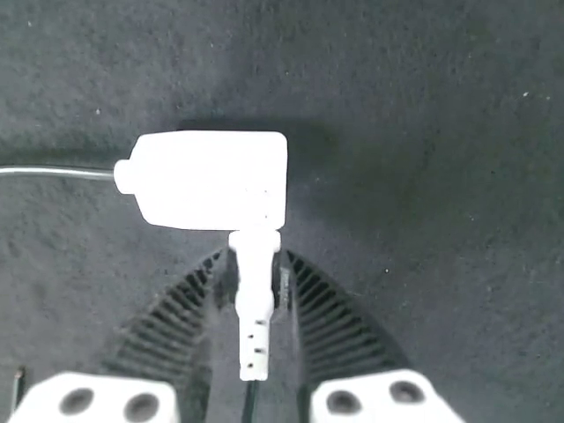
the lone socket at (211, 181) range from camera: 112 millimetres
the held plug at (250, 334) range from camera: 120 millimetres
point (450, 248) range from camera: 139 millimetres
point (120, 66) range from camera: 115 millimetres
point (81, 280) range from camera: 151 millimetres
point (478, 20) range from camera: 108 millimetres
